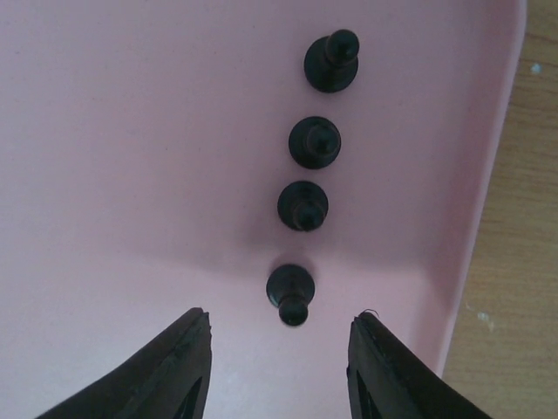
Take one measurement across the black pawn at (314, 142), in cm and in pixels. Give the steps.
Physical span ≈ 1.5 cm
Opposite edges: (314, 116), (314, 168)
Span in pixels = 168 - 116 = 52 px
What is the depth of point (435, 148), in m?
0.108
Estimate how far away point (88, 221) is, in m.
0.110
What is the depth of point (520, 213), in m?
0.115
